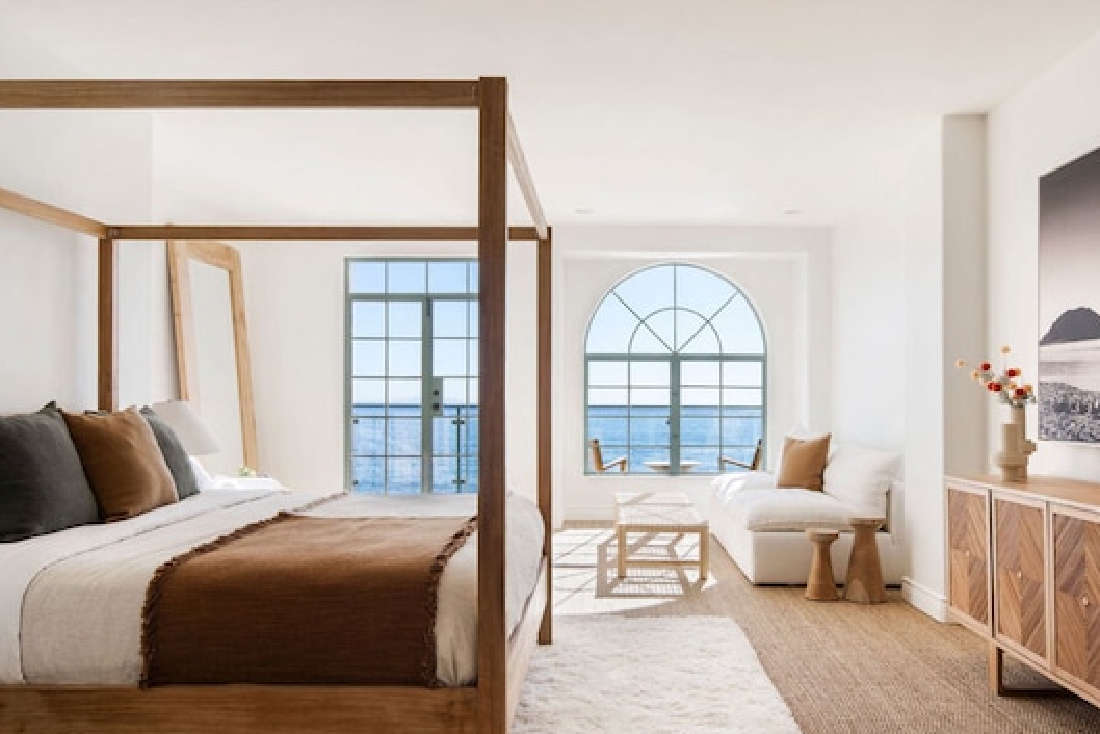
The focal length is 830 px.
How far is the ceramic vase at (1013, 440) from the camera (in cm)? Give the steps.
Edges: (1023, 406), (1010, 482)
Physical span ≈ 31.8 cm
Span in the image = √((1023 − 1010)² + (482 − 406)²) = 77 px
Depth = focal length × physical span ÷ span in the image = 830 × 31.8 ÷ 77 = 342.8 cm
